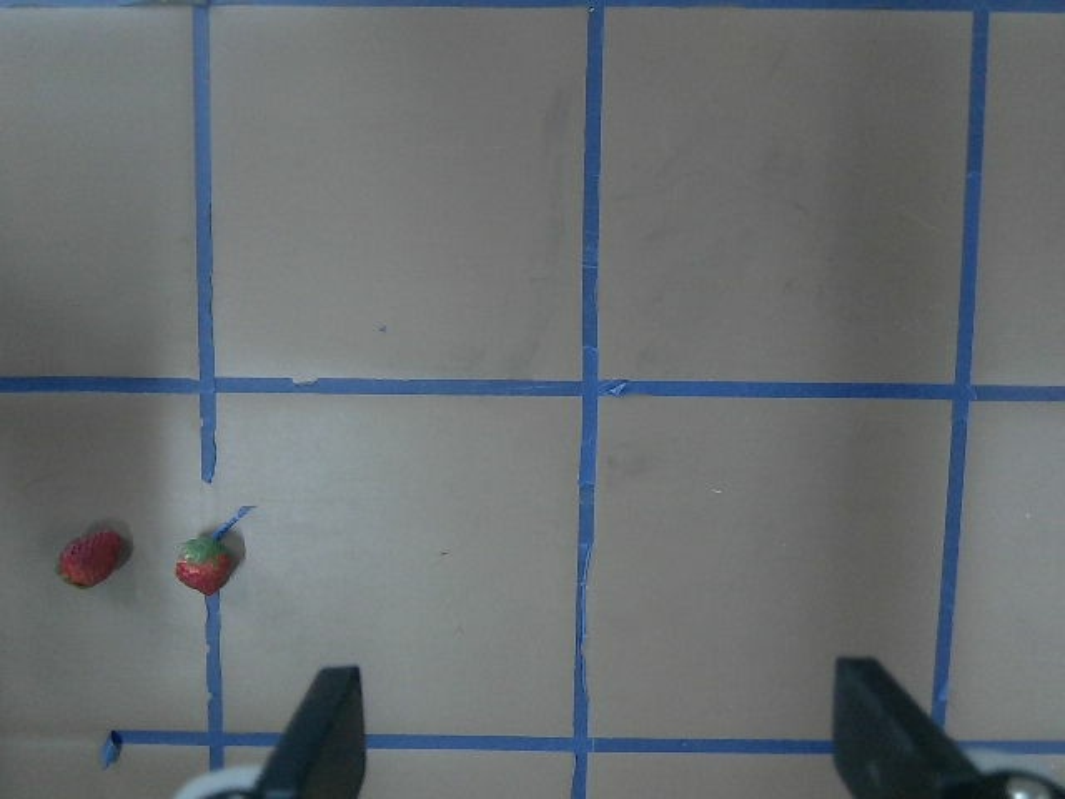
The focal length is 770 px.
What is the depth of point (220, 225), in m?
0.486
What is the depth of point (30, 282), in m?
0.489
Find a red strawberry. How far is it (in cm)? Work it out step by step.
Pixel: (90, 556)
Edges: (74, 540), (108, 574)
Apparent size = sqrt((108 - 74)^2 + (574 - 540)^2) = 48 px
True size ≈ 3.0 cm
Distance from the camera = focal length * true size / apparent size = 770 * 3.0 / 48 = 48.1 cm
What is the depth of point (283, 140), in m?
0.481
